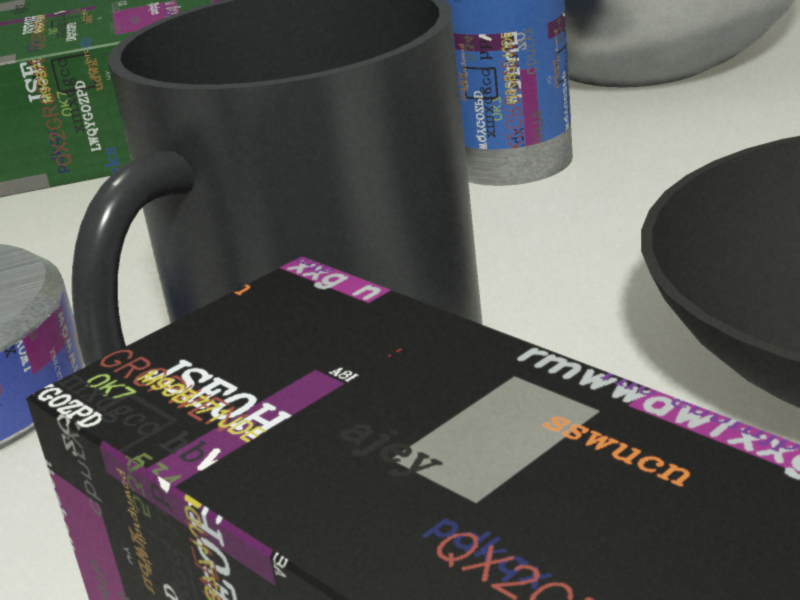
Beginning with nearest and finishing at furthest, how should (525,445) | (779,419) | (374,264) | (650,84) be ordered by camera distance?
(525,445) < (374,264) < (779,419) < (650,84)

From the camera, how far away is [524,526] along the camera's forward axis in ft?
0.55

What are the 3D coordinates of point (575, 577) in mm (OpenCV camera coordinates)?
(22, 35, 156)

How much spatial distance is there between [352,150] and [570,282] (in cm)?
13.9

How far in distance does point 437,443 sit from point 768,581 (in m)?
0.05

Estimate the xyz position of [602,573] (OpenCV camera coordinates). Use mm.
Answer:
(26, 35, 156)

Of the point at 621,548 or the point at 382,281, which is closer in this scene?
the point at 621,548

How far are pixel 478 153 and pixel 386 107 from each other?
194 millimetres

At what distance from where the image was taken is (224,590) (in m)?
0.18

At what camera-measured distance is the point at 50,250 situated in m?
0.46

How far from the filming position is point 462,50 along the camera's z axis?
17.59 inches

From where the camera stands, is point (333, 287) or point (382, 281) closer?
point (333, 287)

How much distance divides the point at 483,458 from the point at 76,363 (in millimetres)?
214

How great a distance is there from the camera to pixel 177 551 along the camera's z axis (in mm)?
192

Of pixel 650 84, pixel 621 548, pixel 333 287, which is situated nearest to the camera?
pixel 621 548

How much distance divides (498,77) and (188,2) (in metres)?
0.17

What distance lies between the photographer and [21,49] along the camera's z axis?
0.51 meters

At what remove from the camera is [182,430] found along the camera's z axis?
19.7 cm

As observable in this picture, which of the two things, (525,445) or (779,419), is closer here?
(525,445)

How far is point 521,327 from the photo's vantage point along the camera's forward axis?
37.1cm

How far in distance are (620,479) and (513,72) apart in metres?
0.29

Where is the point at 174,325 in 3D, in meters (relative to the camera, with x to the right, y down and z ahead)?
(-0.042, 0.005, 0.229)

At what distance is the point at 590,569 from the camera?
0.16 metres
